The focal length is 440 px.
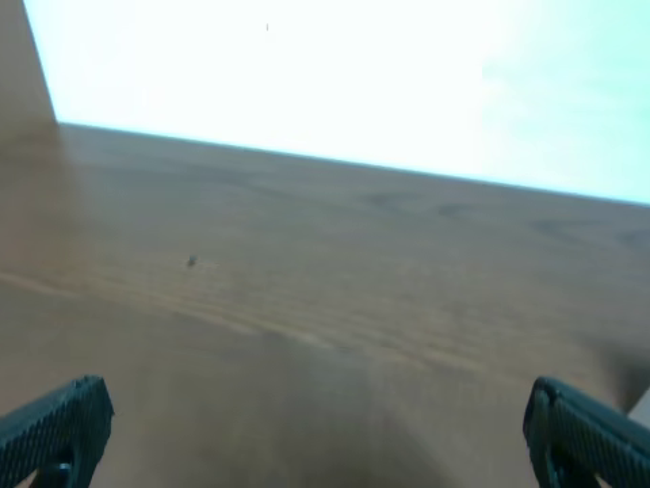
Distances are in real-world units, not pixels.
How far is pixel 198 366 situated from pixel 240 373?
0.104ft

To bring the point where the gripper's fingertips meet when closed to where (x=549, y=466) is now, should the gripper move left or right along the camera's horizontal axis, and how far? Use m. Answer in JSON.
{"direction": "right", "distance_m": 0.047}

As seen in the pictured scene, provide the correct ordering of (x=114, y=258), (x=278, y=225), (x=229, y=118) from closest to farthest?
(x=114, y=258) → (x=278, y=225) → (x=229, y=118)

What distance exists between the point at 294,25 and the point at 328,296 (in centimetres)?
35.9

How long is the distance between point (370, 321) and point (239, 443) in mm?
148

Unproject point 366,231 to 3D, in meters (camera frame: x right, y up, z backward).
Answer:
(0.045, 0.014, -0.486)

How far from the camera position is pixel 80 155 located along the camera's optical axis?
0.600 meters

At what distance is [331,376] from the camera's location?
32.2cm

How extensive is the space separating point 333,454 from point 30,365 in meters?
0.225

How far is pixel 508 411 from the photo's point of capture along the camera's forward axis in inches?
12.17

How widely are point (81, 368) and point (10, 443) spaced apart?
0.917 feet

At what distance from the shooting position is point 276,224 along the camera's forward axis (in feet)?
1.591

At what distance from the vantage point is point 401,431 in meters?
0.290

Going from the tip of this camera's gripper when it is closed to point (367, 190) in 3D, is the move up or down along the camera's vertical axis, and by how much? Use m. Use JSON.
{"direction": "up", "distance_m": 0.102}

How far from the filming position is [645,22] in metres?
0.479

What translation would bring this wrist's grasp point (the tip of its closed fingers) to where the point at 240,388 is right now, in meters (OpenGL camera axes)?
(-0.056, -0.067, -0.212)

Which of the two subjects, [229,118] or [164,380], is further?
[229,118]

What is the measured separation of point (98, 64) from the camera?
63.2 centimetres

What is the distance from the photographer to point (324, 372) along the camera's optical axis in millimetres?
325

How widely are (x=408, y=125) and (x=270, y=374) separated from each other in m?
0.395

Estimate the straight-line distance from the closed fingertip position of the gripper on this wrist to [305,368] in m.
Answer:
0.239

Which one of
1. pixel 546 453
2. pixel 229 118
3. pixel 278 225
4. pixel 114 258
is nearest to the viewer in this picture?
pixel 546 453

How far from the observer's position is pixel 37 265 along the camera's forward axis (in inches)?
15.75

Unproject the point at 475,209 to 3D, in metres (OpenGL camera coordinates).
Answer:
(0.184, 0.042, -0.543)

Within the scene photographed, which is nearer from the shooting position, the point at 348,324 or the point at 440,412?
the point at 440,412

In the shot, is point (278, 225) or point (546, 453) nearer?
point (546, 453)

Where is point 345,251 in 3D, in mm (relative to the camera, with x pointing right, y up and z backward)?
(21, -8, -452)
